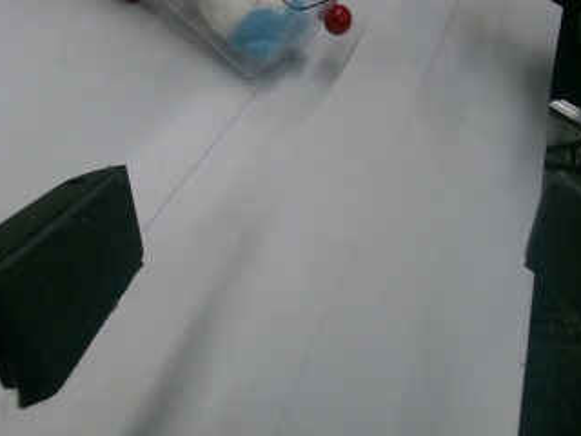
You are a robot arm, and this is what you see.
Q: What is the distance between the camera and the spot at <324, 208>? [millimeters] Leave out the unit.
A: 212
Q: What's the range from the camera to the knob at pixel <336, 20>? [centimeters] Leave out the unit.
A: 23.5
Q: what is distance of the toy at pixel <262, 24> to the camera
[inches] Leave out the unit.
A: 8.5
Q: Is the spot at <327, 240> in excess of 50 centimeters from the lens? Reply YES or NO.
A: NO
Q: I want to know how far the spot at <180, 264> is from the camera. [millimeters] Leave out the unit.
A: 177
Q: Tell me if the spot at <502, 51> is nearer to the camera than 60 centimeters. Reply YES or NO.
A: YES
